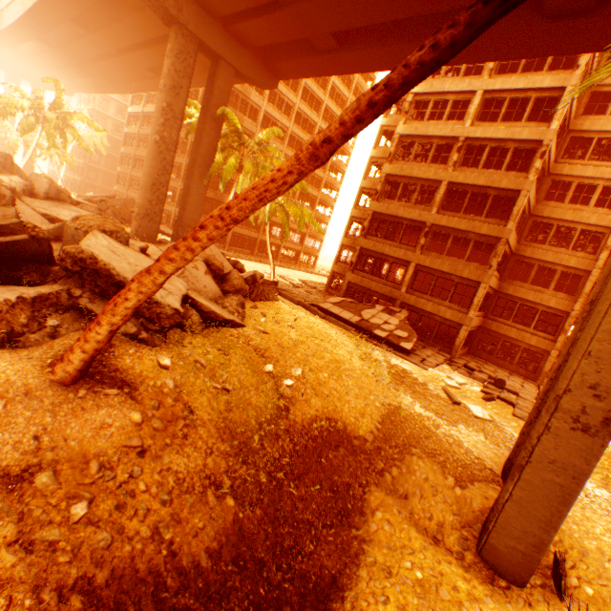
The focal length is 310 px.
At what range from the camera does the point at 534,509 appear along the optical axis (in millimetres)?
7344

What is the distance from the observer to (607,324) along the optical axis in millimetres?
6730

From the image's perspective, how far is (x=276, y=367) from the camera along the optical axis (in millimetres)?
9922

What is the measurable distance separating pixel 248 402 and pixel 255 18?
21.8 m

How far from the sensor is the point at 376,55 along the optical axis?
17594 mm

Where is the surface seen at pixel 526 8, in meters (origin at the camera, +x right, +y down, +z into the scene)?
(9.26, -12.46, 12.80)

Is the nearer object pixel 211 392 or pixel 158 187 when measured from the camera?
pixel 211 392

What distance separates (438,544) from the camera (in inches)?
332

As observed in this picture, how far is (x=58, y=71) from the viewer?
40656 mm

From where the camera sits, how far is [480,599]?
7.10 m

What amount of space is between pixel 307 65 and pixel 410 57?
74.1 ft

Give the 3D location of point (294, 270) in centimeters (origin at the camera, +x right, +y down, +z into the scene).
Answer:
(-156, -496, 4350)

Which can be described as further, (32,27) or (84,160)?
(84,160)

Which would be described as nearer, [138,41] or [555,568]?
[555,568]

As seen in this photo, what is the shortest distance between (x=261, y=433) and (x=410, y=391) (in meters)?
9.01

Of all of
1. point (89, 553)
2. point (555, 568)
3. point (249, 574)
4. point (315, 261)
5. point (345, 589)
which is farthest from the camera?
point (315, 261)

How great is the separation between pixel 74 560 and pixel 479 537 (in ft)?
30.7

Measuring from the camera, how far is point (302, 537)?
6.95m

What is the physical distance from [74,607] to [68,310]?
5.38 meters

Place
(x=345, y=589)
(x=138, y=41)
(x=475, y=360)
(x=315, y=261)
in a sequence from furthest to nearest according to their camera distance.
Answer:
(x=315, y=261) → (x=138, y=41) → (x=475, y=360) → (x=345, y=589)

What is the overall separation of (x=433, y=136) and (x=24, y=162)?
133 feet

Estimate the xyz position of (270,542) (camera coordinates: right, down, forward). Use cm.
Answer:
(-72, 493, 635)

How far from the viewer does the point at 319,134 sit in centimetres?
354
